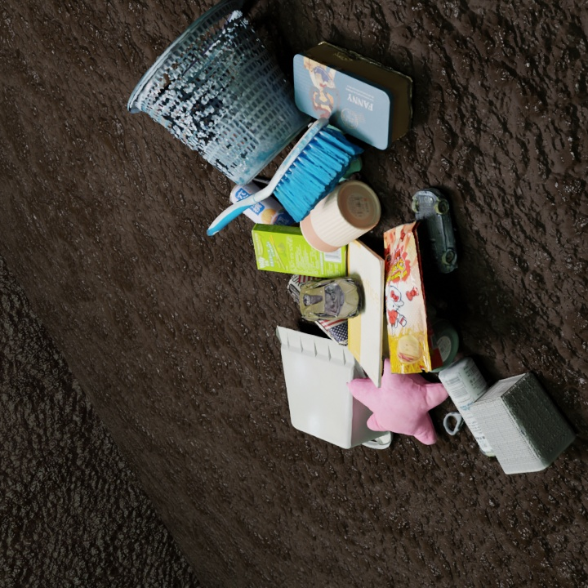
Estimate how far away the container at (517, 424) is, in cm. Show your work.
Edge pixels: (493, 385), (549, 465)
True span ~ 14.1 cm
Span in the image = sqrt((549 - 493)**2 + (465 - 385)**2) = 98 px
Focal length ~ 750 px
Distance from the camera = focal length * true span / span in the image = 750 * 14.1 / 98 = 107.9 cm
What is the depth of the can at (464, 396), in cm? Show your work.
Edge pixels: (443, 368), (494, 456)
True span ~ 15.4 cm
Span in the image = sqrt((494 - 443)**2 + (456 - 368)**2) = 102 px
Distance from the camera = focal length * true span / span in the image = 750 * 15.4 / 102 = 113.2 cm
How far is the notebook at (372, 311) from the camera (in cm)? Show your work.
Edge pixels: (367, 246), (368, 378)
True span ~ 20.5 cm
Span in the image = sqrt((368 - 367)**2 + (378 - 246)**2) = 132 px
Distance from the camera = focal length * true span / span in the image = 750 * 20.5 / 132 = 116.5 cm
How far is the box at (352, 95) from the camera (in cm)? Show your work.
Edge pixels: (293, 62), (412, 115)
True span ~ 17.1 cm
Span in the image = sqrt((412 - 293)**2 + (115 - 62)**2) = 130 px
Distance from the camera = focal length * true span / span in the image = 750 * 17.1 / 130 = 98.7 cm
